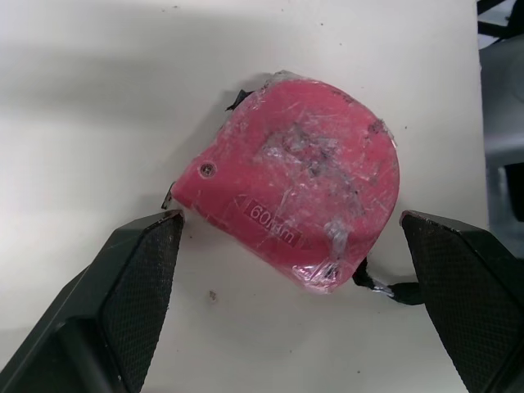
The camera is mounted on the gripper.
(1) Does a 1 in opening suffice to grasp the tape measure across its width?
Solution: no
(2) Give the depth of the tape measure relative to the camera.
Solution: about 3.4 in
